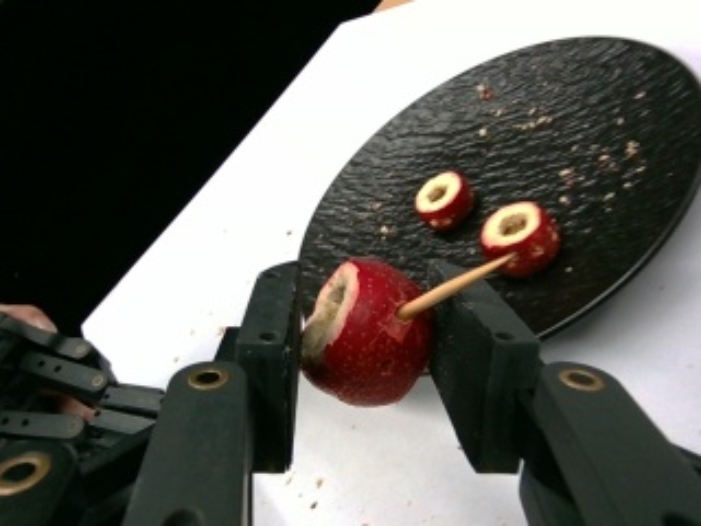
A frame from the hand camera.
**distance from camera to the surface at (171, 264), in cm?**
50.3cm

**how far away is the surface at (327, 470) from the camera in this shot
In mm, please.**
218mm

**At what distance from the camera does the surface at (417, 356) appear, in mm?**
92mm

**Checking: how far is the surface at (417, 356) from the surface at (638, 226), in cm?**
12.5cm

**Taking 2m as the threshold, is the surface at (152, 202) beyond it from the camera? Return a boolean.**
false

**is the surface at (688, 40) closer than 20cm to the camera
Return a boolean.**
false

